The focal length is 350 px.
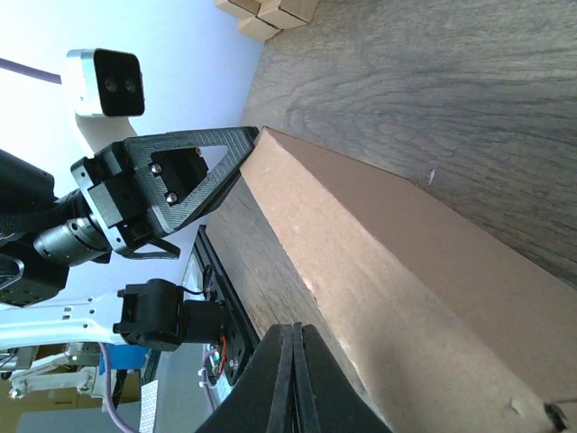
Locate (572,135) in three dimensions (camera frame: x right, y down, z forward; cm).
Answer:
(15.4, -4.3, 18.8)

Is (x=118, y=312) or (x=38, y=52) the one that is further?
(x=38, y=52)

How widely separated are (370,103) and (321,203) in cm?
23.7

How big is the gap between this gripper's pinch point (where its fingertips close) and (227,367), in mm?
441

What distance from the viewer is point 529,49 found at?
0.714 feet

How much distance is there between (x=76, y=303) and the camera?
0.45 metres

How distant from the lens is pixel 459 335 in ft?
0.29

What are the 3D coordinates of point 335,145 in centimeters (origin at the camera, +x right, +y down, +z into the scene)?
(5.4, -7.7, 38.5)

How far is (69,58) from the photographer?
216 mm

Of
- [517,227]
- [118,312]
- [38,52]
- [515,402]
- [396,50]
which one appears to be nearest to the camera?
[515,402]

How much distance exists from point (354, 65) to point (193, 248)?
1.869 feet

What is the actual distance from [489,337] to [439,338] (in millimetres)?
12

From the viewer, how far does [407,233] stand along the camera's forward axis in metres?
0.14

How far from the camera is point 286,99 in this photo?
52.3 cm

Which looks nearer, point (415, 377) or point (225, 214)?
point (415, 377)

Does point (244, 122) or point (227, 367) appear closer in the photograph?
point (227, 367)

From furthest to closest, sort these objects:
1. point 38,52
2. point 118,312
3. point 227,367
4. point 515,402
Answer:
point 38,52 > point 227,367 > point 118,312 > point 515,402

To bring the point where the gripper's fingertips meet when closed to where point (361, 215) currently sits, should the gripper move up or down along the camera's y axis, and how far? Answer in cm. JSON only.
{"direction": "up", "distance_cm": 3.5}

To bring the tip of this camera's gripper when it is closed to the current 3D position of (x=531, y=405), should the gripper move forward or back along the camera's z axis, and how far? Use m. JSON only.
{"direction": "back", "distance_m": 0.022}

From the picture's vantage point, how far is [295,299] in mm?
394

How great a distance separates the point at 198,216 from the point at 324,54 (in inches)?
11.98

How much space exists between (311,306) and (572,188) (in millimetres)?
247

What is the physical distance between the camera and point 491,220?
0.22 metres

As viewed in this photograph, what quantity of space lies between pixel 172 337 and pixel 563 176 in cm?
45.7

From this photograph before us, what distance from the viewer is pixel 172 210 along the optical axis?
0.760ft

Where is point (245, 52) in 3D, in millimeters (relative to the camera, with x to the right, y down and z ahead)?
(-83, -331, 709)

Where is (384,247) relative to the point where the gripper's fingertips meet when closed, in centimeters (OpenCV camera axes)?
(3.1, -2.4, 2.3)
